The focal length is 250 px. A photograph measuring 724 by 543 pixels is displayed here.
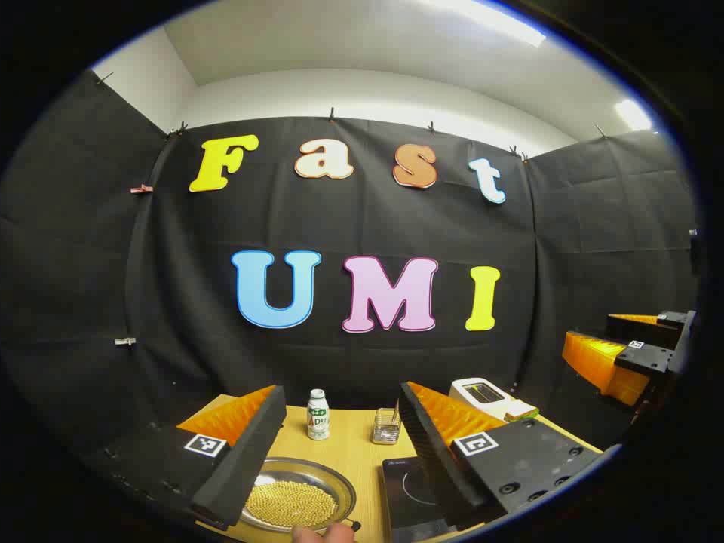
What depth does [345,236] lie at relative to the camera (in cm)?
85.2

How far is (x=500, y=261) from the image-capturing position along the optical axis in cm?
92.1

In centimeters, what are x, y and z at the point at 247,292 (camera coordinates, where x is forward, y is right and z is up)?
(79.1, -40.7, -8.7)

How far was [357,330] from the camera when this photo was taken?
83.4 cm

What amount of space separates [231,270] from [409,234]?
67.6 cm

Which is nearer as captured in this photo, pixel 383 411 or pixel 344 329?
pixel 383 411

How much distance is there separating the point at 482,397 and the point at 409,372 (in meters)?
0.36

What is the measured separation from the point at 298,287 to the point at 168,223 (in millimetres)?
650

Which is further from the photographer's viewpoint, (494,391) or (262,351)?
(262,351)

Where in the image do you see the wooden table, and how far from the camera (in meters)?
(351, 441), 0.529 meters

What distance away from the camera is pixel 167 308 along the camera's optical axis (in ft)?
2.37

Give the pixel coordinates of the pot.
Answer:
(297, 496)

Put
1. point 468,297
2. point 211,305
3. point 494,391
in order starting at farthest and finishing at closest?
point 468,297, point 211,305, point 494,391

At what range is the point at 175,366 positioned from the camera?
27.40 inches

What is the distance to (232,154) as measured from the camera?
2.678 ft

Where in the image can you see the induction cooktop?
[410,490]

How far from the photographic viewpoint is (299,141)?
0.86 metres

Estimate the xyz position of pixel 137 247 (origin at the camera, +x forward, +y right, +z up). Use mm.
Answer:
(688, -942, 123)

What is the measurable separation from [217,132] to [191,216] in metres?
0.51

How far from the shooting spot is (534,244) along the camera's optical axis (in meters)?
0.96
